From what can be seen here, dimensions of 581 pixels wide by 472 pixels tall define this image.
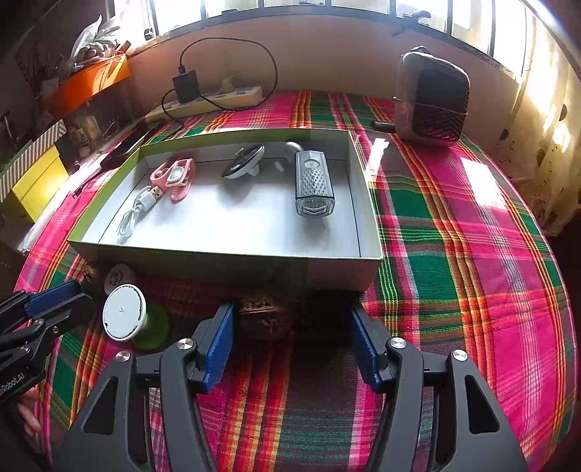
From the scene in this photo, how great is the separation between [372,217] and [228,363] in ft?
0.37

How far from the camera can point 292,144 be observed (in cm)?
18.8

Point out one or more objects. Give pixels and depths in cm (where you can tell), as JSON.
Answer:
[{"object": "small heater", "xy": [432, 100], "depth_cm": 19.0}, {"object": "white USB cable", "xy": [140, 209]}, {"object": "white-topped green spool", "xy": [124, 316], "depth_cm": 9.1}, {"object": "grey bike light", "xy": [314, 185], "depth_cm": 15.3}, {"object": "grey cardboard box", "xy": [225, 263], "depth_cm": 11.4}]

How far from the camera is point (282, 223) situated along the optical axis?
0.540 ft

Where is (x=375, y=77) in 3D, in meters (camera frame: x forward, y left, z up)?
(0.362, -0.191, 0.366)

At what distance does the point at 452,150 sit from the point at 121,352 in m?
0.41

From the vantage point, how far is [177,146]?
209mm

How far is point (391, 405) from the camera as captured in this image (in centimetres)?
4.8

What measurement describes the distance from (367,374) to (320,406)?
0.126 feet

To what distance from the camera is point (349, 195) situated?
0.18 meters

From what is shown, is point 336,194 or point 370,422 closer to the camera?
point 370,422

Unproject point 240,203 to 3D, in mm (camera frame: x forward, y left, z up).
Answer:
(180, 39, 33)

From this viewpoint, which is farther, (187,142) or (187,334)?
(187,142)

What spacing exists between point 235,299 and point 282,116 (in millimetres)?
296

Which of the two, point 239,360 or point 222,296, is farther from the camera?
point 222,296

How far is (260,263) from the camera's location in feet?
0.36

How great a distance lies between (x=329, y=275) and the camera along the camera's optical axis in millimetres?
115

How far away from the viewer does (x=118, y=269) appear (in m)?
0.12
